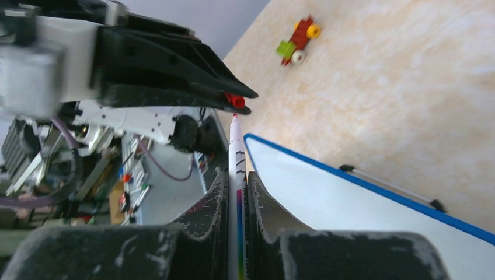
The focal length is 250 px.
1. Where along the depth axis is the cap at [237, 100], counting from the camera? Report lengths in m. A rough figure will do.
0.23
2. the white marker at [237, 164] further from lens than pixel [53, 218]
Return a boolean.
false
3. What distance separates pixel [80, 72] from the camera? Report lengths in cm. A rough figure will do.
17
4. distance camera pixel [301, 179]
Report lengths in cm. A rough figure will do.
32
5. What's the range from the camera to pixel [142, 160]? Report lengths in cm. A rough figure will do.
99
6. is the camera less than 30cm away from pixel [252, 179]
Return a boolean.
true
